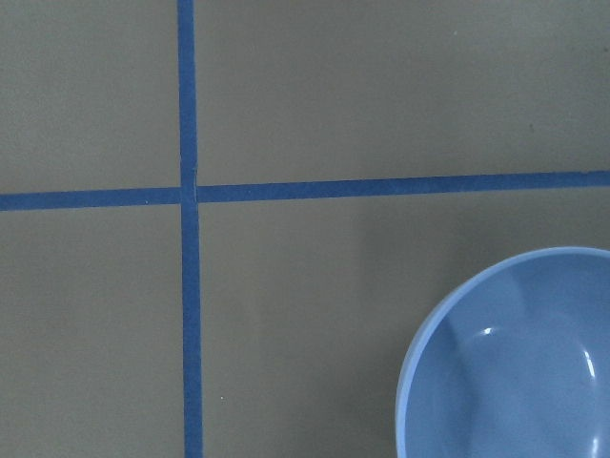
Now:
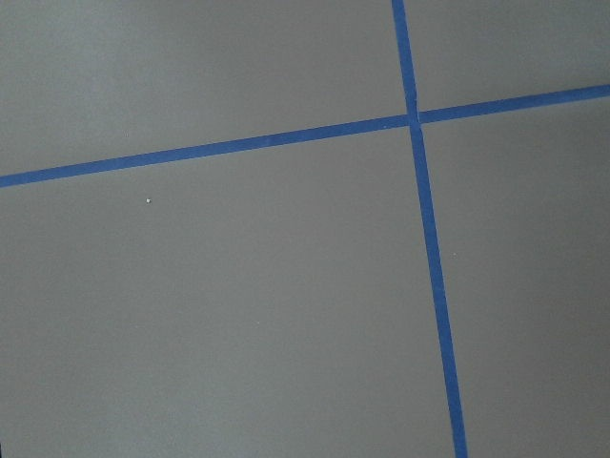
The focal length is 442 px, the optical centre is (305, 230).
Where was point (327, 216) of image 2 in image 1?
[48, 323]
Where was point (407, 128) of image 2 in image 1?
[179, 206]
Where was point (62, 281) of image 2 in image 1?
out of view
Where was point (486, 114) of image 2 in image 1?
[291, 199]
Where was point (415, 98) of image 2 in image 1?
[196, 166]
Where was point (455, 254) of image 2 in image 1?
[228, 396]
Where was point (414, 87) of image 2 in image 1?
[196, 150]
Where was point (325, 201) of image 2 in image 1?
[48, 301]
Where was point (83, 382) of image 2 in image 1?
out of view
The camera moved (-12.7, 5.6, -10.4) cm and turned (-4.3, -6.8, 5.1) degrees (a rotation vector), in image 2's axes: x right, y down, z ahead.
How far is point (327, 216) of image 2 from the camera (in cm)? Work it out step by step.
In image 1: (48, 323)
Lens distortion: small
Corrected for the turn = (48, 323) rotated by (4.3, 6.8, -5.1) degrees = (124, 303)
Parallax in x = 124 - 327 = -203 px
Pixels from centre = 124 - 305 = -181 px
Depth = (focal length · move right - pixels from centre · move ahead) / parallax = (442 · (-12.7) - (-181) · (-10.4)) / (-203) = (-5613.4 - 1882.4) / (-203) = -7495.8 / (-203) = 36.9 cm
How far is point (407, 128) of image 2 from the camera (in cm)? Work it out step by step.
In image 1: (179, 206)
Lens distortion: small
Corrected for the turn = (179, 206) rotated by (4.3, 6.8, -5.1) degrees = (230, 182)
Parallax in x = 230 - 407 = -177 px
Pixels from centre = 230 - 305 = -75 px
Depth = (focal length · move right - pixels from centre · move ahead) / parallax = (442 · (-12.7) - (-75) · (-10.4)) / (-177) = (-5613.4 - 780) / (-177) = -6393.4 / (-177) = 36.1 cm
